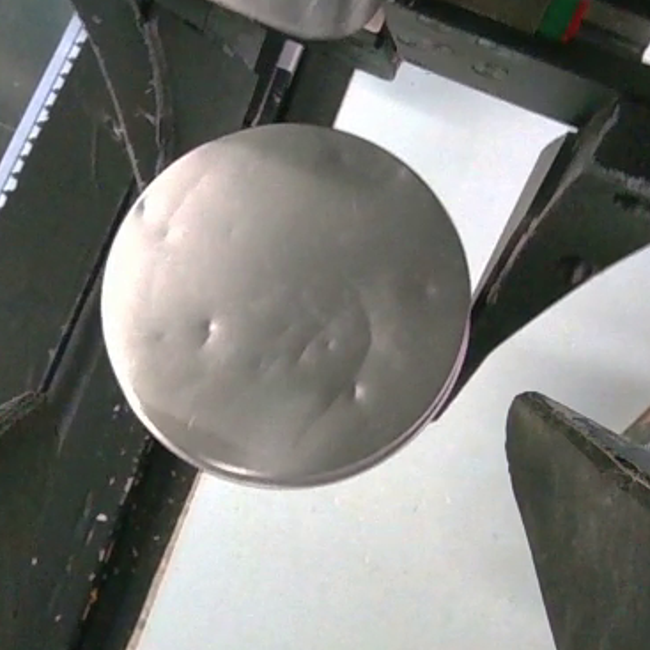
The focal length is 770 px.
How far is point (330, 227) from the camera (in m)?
0.17
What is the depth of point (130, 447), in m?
0.39
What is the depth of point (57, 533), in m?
0.38
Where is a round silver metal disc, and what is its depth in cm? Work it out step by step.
Pixel: (287, 294)
Edges: (103, 306), (468, 306)
Size in pixels = 468 - 103 = 365 px
Physical size: about 8.0 cm
Distance from the camera = focal length * physical size / size in pixels = 770 * 8.0 / 365 = 16.9 cm
